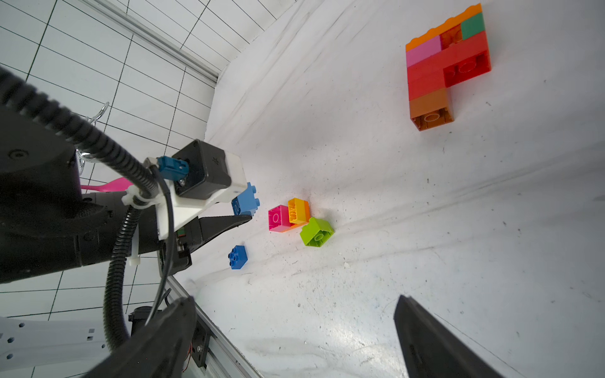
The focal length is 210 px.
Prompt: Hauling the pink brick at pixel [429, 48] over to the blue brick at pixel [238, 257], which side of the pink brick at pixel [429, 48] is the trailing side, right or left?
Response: Right

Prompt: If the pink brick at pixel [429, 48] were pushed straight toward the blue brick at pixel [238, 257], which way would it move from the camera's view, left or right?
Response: Left

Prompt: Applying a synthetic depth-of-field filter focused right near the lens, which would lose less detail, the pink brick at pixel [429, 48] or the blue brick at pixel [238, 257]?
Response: The pink brick

